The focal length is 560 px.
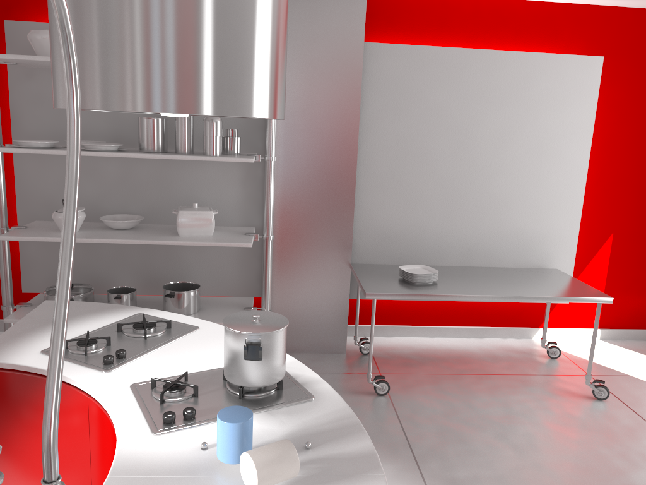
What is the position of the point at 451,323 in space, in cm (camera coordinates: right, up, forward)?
(104, -66, 455)

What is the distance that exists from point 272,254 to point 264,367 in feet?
7.07

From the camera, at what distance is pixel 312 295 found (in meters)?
4.02

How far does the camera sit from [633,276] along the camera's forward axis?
4.59m

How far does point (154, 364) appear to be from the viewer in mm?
1761

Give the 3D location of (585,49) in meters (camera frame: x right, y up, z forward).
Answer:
(1.96, 1.44, 4.18)

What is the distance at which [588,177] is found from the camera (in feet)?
14.4

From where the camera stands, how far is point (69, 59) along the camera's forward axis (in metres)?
0.50

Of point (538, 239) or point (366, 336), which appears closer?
point (538, 239)

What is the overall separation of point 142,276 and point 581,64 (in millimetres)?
3415

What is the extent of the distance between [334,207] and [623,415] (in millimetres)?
2231

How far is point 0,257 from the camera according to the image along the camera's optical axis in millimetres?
3519

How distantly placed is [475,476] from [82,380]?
77.2 inches

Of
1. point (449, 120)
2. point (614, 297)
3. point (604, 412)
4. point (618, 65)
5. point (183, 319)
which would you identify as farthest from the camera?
point (614, 297)

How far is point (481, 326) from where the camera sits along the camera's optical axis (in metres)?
4.58

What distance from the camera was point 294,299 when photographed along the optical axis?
158 inches

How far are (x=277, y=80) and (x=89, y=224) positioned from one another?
8.70 ft

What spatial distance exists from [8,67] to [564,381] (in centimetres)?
425

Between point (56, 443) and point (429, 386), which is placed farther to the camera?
point (429, 386)

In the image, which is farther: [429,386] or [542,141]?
[542,141]

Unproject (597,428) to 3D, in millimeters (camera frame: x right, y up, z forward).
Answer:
(1591, -1076, 3240)

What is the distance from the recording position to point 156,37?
1297 millimetres

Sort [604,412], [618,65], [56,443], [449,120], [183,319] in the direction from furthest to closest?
[618,65]
[449,120]
[604,412]
[183,319]
[56,443]
